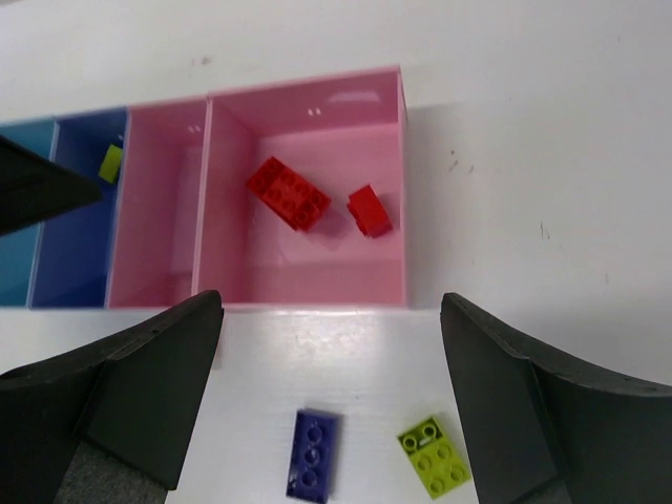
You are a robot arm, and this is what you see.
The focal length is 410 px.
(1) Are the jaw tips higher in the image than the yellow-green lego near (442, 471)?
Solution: yes
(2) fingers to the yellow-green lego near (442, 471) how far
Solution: 202 millimeters
